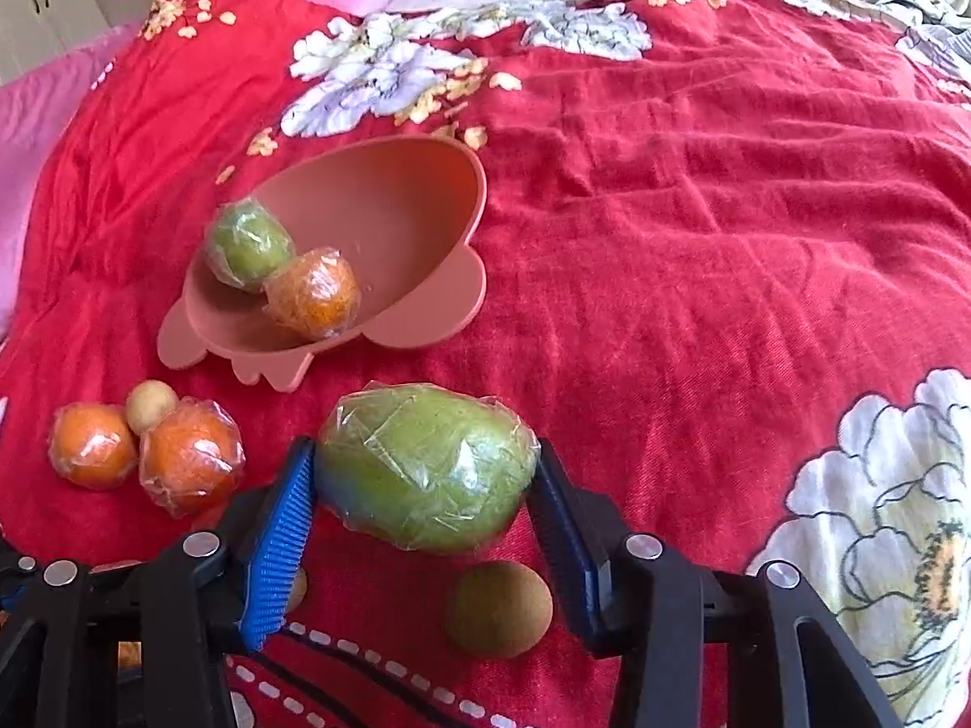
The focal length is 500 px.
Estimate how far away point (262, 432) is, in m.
0.178
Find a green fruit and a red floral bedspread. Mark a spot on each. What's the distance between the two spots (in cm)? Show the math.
Green fruit: at (424, 467), depth ≈ 9.4 cm
Red floral bedspread: at (779, 307), depth ≈ 12.8 cm
Difference in the image plane ≈ 11.8 cm
Depth difference = 12.8 - 9.4 = 3.4 cm
Total distance = √(difference in the image plane² + depth difference²) = √(11.8² + 3.4²) = 12.3 cm
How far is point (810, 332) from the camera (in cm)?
11.8
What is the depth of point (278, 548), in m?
0.085
